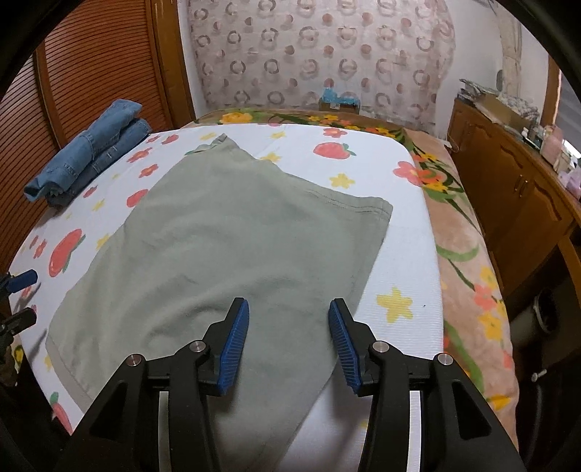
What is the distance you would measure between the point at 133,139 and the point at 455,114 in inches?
82.21

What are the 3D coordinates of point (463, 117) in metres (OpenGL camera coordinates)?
(1.323, 1.002, -1.183)

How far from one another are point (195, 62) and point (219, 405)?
8.008 ft

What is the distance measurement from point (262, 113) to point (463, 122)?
1.482 m

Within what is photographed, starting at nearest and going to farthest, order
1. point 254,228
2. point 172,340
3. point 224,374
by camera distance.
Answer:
point 224,374, point 172,340, point 254,228

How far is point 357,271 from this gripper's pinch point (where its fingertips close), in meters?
0.048

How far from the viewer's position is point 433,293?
5.06 inches

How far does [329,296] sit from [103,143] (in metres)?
0.436

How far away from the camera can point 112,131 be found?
0.939 feet

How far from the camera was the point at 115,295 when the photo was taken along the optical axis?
125 millimetres

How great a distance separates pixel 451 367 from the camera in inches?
2.25

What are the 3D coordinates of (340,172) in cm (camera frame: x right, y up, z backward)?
(5.1, 7.6, -22.1)

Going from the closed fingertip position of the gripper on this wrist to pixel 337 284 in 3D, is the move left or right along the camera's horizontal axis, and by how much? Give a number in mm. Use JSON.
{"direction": "right", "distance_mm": 27}

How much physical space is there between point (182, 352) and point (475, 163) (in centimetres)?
177.5

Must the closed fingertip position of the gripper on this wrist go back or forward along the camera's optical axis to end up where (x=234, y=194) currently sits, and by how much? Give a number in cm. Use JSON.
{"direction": "forward", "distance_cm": 5.7}

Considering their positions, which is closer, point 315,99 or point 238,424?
point 238,424

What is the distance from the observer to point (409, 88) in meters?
1.313

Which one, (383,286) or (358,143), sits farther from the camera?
(358,143)

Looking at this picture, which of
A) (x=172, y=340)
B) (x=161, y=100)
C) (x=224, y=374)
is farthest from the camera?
(x=161, y=100)

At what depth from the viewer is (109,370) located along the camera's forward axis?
0.307 ft

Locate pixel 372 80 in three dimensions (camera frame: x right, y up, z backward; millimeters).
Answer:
(637, 1298, -1365)

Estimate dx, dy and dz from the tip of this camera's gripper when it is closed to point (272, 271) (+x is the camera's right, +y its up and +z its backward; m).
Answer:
(-0.011, 0.023, -0.007)

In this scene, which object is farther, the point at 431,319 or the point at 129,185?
the point at 129,185

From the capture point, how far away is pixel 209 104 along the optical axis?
6.057 ft

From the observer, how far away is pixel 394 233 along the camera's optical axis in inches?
6.41

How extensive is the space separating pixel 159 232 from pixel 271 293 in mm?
104

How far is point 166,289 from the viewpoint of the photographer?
0.127m
